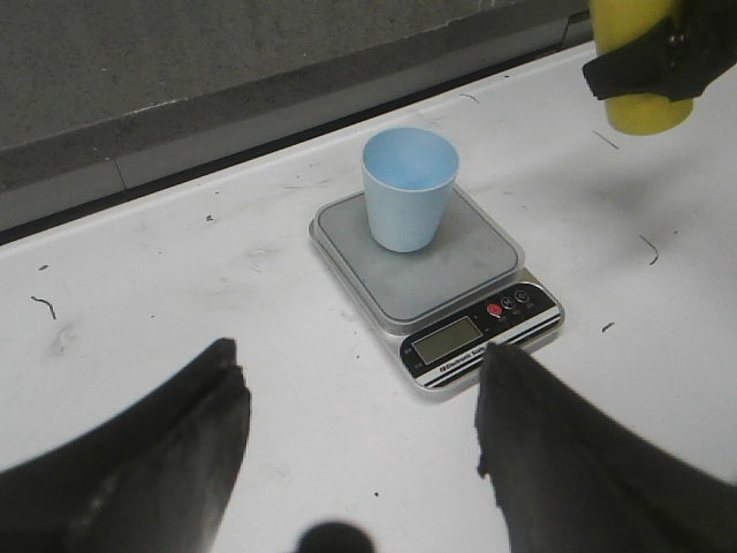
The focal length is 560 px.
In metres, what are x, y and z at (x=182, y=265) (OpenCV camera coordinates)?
(-0.166, 0.013, 0.503)

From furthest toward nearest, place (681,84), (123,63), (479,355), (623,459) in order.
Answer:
(123,63), (479,355), (681,84), (623,459)

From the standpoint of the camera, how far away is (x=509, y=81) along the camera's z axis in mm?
719

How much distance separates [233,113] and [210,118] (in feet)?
0.076

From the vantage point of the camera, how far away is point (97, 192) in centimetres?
53.9

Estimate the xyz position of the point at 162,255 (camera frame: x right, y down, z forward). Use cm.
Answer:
(-18.6, 0.4, 51.0)

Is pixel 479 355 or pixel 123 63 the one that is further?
pixel 123 63

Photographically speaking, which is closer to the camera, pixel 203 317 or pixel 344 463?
pixel 344 463

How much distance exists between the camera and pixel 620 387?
0.438 meters

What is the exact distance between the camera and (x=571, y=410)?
86mm

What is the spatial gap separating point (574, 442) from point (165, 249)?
486 millimetres

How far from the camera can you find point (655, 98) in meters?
0.411

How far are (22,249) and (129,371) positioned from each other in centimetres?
17.5

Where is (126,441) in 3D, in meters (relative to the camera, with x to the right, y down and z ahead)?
(-0.033, 0.026, 0.077)

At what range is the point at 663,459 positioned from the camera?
0.074m

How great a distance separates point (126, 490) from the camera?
7.0 cm

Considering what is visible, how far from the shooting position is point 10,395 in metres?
0.417

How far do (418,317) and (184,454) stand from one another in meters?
0.353

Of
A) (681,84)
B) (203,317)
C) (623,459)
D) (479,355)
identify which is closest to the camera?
(623,459)

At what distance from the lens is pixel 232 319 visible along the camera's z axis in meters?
0.467

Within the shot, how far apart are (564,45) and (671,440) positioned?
0.563 metres

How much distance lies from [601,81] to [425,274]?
192mm

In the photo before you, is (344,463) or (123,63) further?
(123,63)
